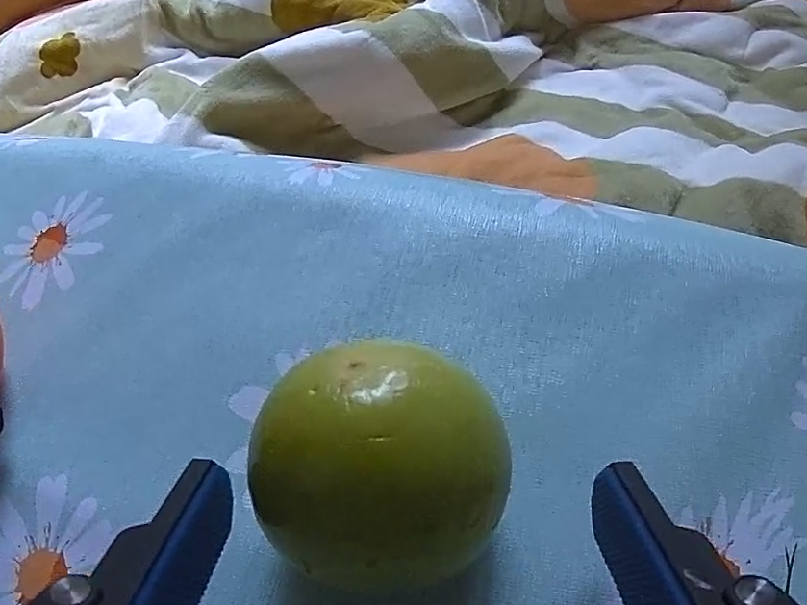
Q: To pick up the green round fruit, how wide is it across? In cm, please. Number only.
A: 5.1
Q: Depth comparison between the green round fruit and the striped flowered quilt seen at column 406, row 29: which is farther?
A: striped flowered quilt
